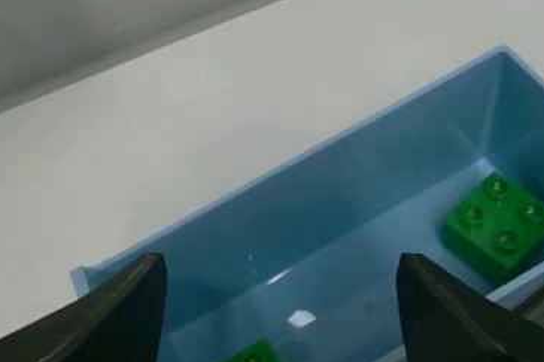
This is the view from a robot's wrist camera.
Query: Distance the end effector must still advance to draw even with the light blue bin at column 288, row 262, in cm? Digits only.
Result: 5.6
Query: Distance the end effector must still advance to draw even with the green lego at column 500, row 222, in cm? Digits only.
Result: 5.3
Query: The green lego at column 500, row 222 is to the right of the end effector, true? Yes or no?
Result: yes
